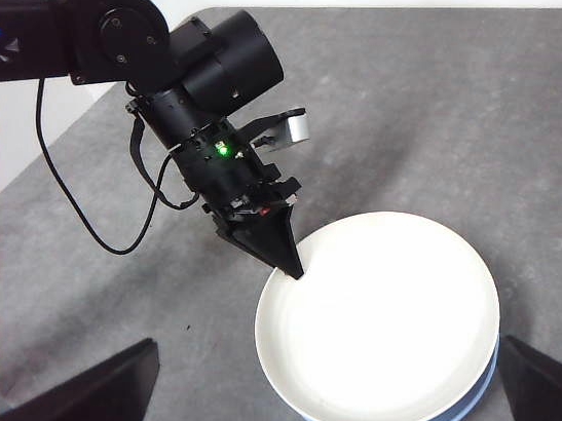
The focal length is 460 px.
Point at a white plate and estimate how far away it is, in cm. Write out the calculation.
Location: (375, 342)
Edge pixels: (256, 322), (498, 322)
Apparent size = 498 − 256 = 242 px
Actual size ≈ 19.5 cm
Depth = focal length × actual size / apparent size = 460 × 19.5 / 242 = 37.1 cm
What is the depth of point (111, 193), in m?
0.67
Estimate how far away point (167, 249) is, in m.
0.57
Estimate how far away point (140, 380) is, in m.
0.11
